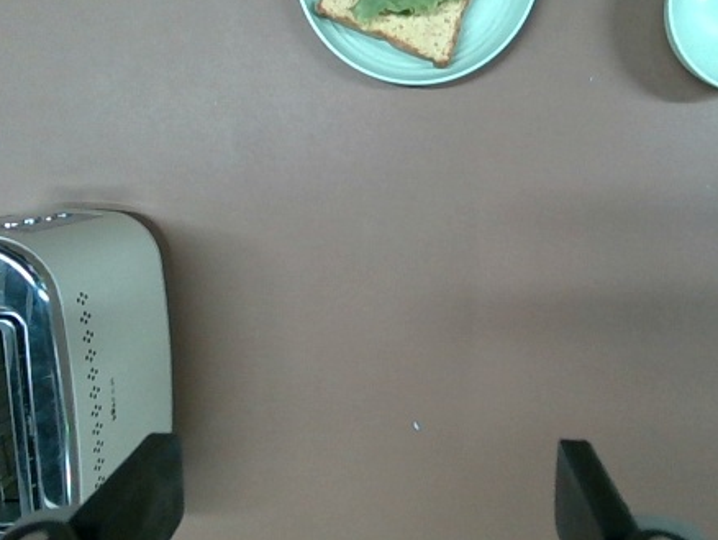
deeper of point (443,466) and point (554,56)	Point (443,466).
lens-to-point (146,135) distance	56.0 cm.
point (625,92) z distance from camera	50.7 cm.
point (77,68) z-depth	55.6 cm.
point (143,265) camera distance	53.6 cm.
point (327,120) depth estimate	54.0 cm.
